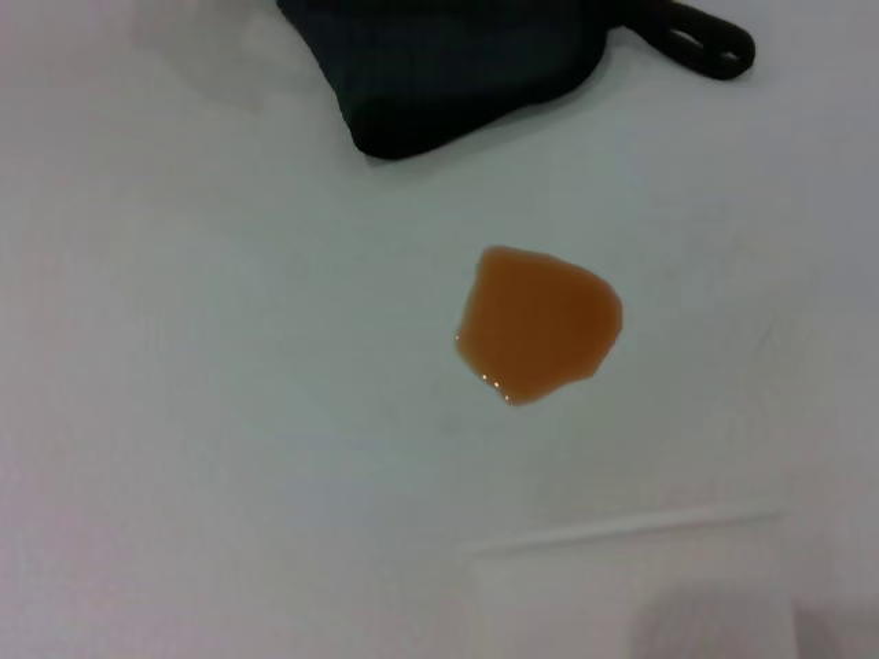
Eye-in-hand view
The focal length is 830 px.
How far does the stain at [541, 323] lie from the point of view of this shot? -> around 24.3 cm
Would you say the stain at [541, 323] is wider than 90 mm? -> no
